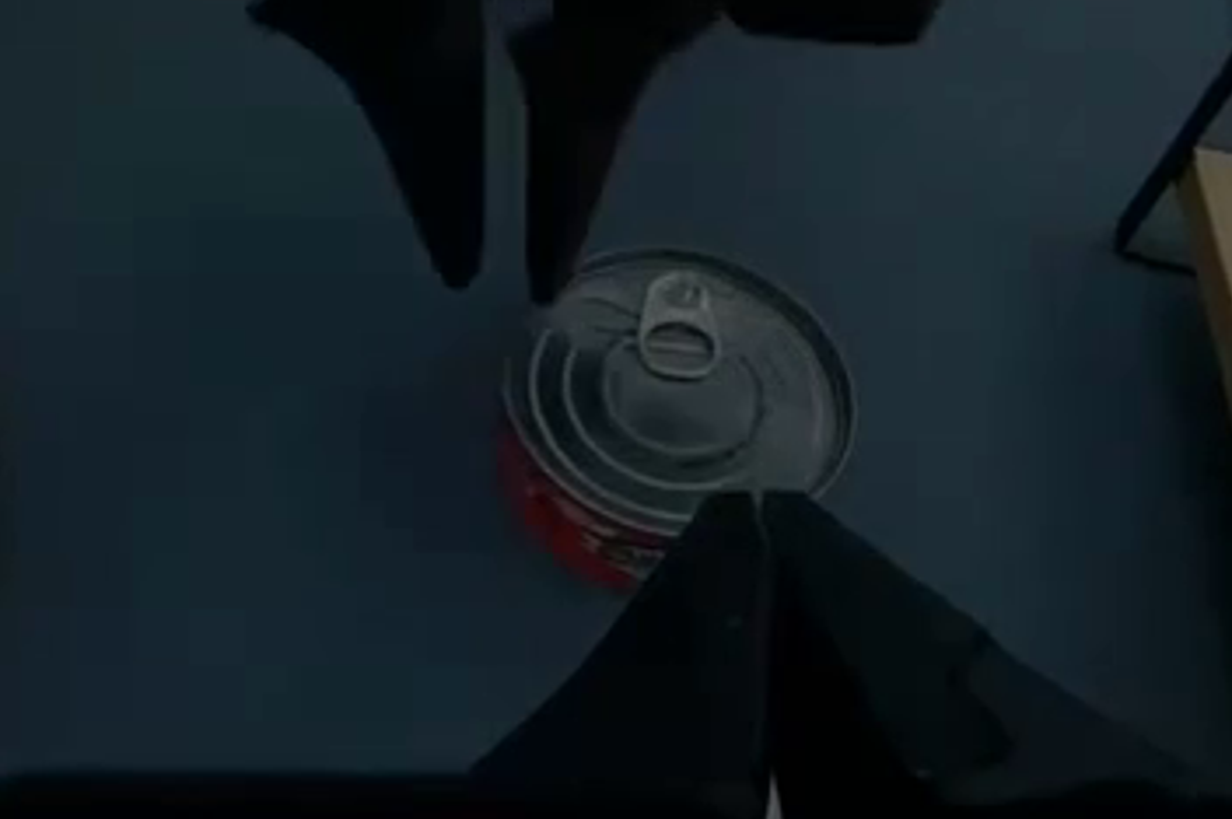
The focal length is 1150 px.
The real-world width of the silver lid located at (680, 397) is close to 8 cm.
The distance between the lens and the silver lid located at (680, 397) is 27 cm.
